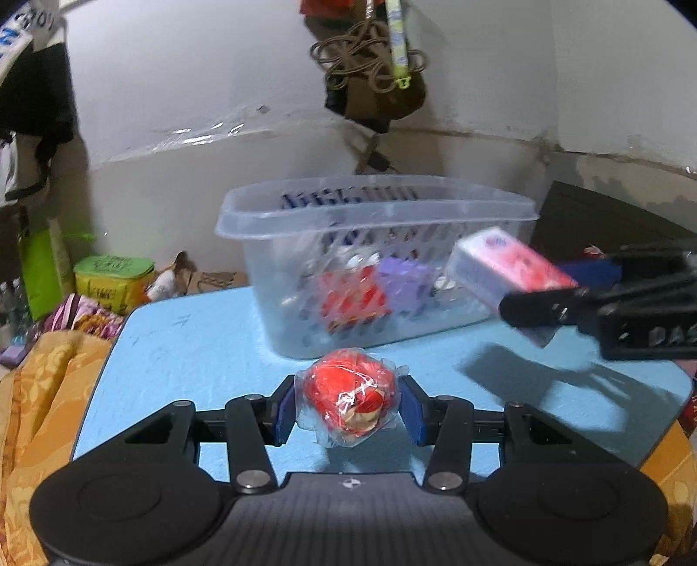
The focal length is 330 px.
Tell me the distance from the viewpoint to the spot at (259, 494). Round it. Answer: Around 0.06 m
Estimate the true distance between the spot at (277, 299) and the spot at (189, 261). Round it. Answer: Around 0.88 m
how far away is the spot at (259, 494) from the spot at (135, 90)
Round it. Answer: Around 1.13 m
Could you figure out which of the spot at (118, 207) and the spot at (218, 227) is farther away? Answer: The spot at (118, 207)
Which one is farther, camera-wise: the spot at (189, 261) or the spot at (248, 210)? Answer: The spot at (189, 261)
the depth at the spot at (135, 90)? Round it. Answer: Around 0.67 m
